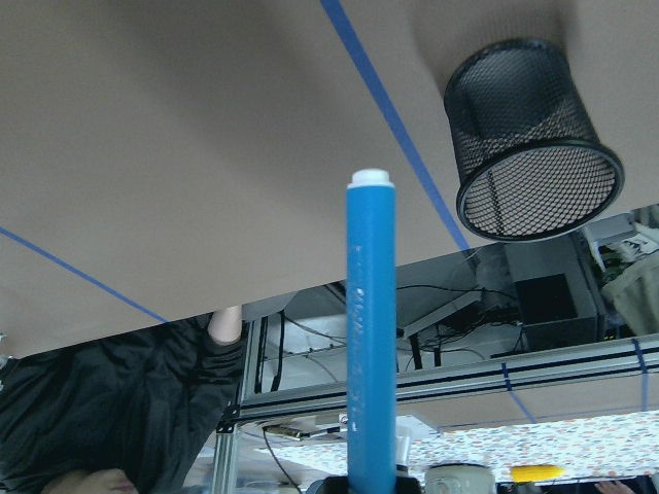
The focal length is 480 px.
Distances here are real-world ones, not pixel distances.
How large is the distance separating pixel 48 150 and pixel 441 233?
1.170ft

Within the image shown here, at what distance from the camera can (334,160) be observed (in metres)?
0.39

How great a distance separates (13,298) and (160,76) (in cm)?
49.7

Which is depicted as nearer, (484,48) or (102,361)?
(484,48)

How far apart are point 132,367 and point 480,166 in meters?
0.91

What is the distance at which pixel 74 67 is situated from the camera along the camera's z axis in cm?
31.8

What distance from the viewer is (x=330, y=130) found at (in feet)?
1.17

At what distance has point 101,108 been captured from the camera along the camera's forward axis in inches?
13.72

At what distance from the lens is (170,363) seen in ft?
3.45

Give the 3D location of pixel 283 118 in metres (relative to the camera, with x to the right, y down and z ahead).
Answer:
(-0.034, -0.093, 0.350)

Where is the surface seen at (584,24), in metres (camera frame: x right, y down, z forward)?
(0.149, -0.129, 0.277)

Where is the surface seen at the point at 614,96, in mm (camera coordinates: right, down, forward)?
(192, -101, 320)

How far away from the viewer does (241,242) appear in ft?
1.64

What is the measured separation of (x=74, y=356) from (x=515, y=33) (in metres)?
0.95

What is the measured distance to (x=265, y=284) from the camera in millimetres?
582

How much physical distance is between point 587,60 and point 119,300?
592 millimetres

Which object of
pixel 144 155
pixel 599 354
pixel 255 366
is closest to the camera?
pixel 144 155

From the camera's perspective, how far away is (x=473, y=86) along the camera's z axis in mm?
294

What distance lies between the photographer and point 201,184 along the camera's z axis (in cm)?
42.0

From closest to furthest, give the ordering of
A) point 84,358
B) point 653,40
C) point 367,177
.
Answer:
point 367,177 → point 653,40 → point 84,358

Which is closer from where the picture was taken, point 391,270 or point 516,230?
point 391,270

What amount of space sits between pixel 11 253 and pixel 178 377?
0.59 m
